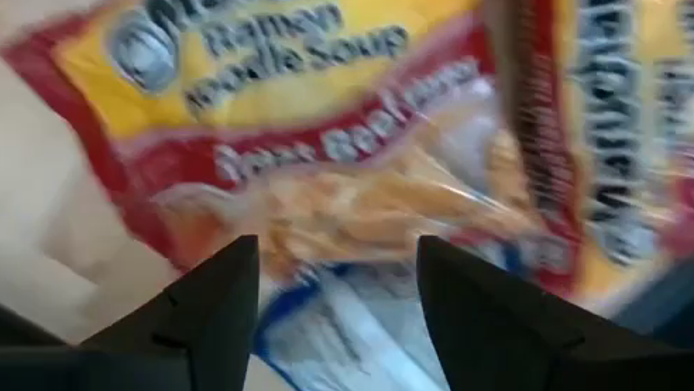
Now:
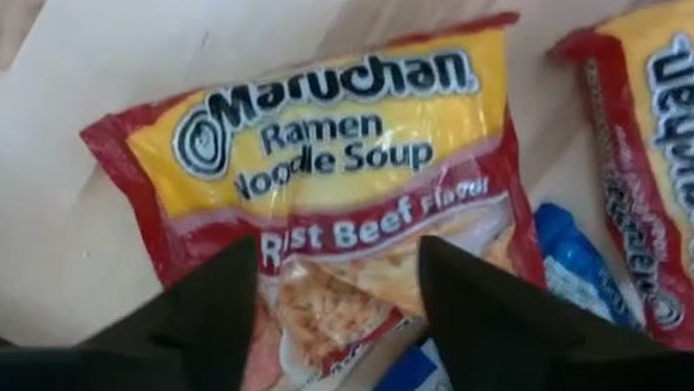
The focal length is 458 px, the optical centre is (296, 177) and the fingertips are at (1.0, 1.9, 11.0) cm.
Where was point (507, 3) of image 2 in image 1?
out of view
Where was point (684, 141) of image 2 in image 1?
[601, 75]
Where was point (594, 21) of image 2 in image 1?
out of view
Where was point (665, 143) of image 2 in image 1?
[582, 75]
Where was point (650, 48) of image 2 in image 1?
out of view
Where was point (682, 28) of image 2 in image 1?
out of view
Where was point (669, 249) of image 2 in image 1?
[567, 190]
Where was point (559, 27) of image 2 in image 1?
out of view
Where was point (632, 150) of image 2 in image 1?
[552, 80]
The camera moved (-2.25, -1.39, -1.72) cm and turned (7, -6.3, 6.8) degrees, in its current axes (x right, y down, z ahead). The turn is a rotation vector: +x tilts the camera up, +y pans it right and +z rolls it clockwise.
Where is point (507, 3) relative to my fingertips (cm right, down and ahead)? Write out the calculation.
Match in image 1: out of view, so can't triangulate
Estimated depth ~ 18.9 cm
Right of the camera ~ 8.8 cm
Down from the camera ~ -7.3 cm
From the fingertips = (right, down, depth) - fingertips = (8.8, -7.3, 18.9) - (1.0, 1.9, 11.0) = (7.8, -9.2, 7.9) cm
Is that point where the fingertips would close? no
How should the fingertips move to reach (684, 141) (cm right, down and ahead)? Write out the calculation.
Match in image 1: (601, 75)
Lens distortion: small
With the camera's turn undone = (601, 75) rotated by (-7, 6.3, -6.8) degrees = (658, 86)
Shift in y = 86 - 141 = -55 px
Pixels from centre = 86 - 177 = -91 px
Depth = (focal length * move down - pixels from centre * move ahead) / shift = (458 * (-1.39) - (-91) * (-1.72)) / (-55) = (-636.62 - 156.52) / (-55) = -793.14 / (-55) = 14.4 cm
Right of the camera ~ 12.4 cm
Down from the camera ~ -1.1 cm
From the fingertips = (right, down, depth) - fingertips = (12.4, -1.1, 14.4) - (1.0, 1.9, 11.0) = (11.4, -3.0, 3.4) cm
Is that point where the fingertips would close? no
